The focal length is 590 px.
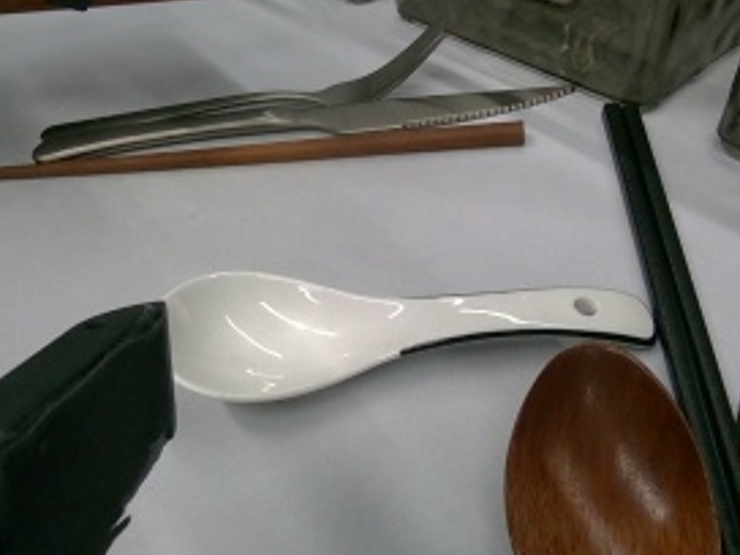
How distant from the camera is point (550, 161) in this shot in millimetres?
210

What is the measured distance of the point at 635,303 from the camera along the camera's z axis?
0.16 m

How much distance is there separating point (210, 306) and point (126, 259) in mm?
65

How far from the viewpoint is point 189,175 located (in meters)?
0.24

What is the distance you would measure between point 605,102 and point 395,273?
115mm

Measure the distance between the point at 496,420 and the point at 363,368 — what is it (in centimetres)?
3.6

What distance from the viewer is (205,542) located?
0.459 feet

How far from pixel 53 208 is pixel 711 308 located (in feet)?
0.79

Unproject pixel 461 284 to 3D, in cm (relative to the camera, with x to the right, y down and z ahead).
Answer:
(2.8, 0.2, 17.9)

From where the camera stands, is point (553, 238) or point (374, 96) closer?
point (553, 238)

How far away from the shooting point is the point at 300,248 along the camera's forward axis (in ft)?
0.66

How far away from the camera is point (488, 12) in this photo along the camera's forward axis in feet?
0.82

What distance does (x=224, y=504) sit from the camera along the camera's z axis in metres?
0.14

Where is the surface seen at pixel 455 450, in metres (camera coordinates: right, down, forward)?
(0.021, 0.042, 0.144)

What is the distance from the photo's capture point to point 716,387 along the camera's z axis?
0.456 feet

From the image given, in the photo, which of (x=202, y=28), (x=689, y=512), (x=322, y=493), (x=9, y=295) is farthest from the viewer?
(x=202, y=28)

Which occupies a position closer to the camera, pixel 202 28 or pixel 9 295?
pixel 9 295

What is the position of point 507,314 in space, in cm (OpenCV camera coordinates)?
(3.6, 1.0, 15.3)

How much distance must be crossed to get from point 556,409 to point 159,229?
6.20 inches

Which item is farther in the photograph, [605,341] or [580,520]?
[605,341]

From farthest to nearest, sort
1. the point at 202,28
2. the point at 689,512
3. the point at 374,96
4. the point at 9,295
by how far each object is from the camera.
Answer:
the point at 202,28 > the point at 374,96 > the point at 9,295 > the point at 689,512

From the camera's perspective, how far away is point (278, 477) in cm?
14.8

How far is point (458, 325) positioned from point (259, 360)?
0.05 meters
